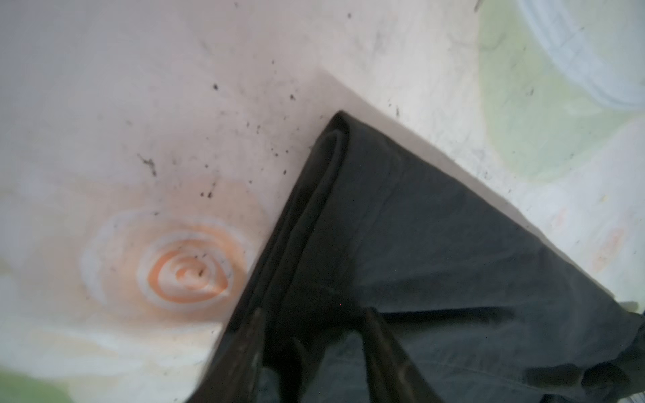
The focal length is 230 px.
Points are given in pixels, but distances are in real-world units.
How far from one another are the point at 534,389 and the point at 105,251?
359 millimetres

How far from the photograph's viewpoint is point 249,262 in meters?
0.090

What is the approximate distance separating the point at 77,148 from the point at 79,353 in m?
0.067

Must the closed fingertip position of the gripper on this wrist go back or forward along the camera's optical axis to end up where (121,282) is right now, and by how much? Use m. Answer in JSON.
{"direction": "back", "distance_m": 0.018}

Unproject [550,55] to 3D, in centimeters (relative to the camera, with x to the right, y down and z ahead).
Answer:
(12.2, -6.7, 11.7)

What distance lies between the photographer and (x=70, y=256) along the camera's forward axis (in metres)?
0.069

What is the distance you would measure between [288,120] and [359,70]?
3.2cm

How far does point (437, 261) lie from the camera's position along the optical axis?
117mm

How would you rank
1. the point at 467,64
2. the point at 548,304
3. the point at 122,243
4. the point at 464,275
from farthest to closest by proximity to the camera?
the point at 548,304
the point at 464,275
the point at 467,64
the point at 122,243

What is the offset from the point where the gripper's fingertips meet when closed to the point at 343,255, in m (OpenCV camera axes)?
(0.013, -0.027, 0.001)

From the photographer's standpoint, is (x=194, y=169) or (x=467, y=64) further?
(x=467, y=64)

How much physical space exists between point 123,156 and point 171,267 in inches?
1.48

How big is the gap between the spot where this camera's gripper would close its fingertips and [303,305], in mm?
8

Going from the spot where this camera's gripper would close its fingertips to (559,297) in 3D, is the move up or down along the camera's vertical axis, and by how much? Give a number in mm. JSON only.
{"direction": "down", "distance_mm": 24}

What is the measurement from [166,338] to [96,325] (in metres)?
0.022

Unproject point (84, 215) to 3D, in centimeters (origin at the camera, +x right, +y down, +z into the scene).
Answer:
(-6.8, 0.6, 6.7)

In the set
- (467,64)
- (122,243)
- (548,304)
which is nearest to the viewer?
(122,243)

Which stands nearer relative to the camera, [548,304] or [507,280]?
[507,280]

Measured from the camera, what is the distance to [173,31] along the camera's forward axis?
0.061 m

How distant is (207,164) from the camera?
0.074 meters

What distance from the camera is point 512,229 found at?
5.21 inches

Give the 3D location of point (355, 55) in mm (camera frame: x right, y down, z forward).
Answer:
(15, -46, 81)

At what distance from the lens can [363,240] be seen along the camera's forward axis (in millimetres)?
96

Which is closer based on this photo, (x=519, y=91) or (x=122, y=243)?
(x=122, y=243)

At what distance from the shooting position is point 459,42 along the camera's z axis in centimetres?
9.5

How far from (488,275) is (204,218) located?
0.517 ft

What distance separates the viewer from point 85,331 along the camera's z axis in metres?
0.077
